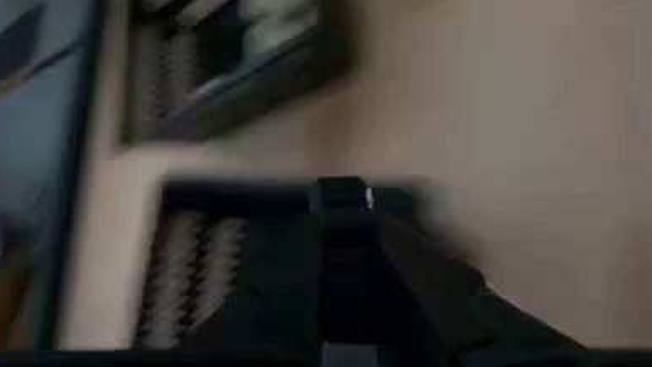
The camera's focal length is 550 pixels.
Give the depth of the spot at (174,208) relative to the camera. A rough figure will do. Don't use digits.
twenty-seven centimetres
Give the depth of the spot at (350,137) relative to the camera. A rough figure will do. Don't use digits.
twenty-six centimetres
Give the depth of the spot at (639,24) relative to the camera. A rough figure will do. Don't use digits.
eighteen centimetres
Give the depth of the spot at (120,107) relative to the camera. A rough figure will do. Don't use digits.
thirty-one centimetres
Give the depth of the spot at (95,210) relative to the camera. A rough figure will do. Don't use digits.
forty-three centimetres
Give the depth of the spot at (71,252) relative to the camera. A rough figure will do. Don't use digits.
forty-four centimetres
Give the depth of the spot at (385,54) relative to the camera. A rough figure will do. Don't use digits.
twenty-six centimetres
